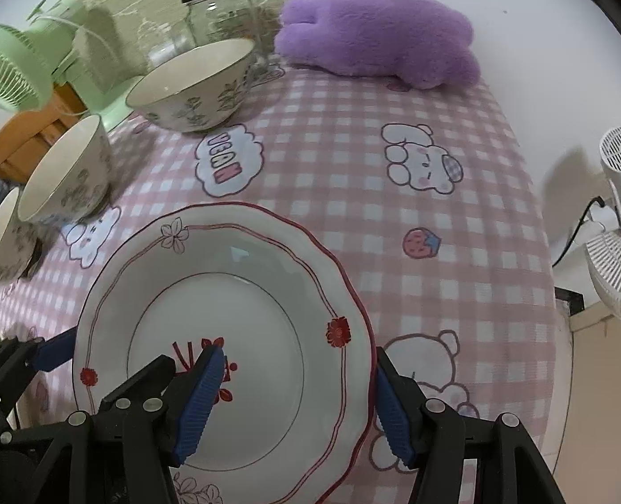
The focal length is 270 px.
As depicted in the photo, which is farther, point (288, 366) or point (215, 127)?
point (215, 127)

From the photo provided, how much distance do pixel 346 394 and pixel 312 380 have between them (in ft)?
0.070

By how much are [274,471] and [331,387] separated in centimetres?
5.1

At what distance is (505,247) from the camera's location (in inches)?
6.00

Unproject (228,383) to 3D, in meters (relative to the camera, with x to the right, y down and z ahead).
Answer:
(-0.042, 0.068, 0.126)

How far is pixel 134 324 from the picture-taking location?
0.142 meters

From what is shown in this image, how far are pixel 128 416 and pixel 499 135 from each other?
32.2 cm

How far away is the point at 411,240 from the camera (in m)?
0.162

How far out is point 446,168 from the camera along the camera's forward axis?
0.186 meters

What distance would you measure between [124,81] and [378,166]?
49.3 cm

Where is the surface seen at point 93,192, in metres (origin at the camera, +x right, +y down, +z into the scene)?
(-0.191, -0.060, 0.183)

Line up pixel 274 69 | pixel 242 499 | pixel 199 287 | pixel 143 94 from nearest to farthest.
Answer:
pixel 242 499, pixel 199 287, pixel 143 94, pixel 274 69

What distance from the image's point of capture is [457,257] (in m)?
0.153

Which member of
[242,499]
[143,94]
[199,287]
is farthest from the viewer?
[143,94]

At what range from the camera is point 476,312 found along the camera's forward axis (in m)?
0.137

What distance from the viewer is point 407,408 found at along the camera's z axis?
0.233 ft

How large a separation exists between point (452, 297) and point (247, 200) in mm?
149

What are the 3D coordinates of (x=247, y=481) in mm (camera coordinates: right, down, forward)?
(-29, 109, 94)

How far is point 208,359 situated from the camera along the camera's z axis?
93 mm

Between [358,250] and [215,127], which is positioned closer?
[358,250]

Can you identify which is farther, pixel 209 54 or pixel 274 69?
pixel 274 69

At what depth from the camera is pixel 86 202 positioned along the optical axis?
18.2 cm

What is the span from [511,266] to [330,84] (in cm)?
24.0
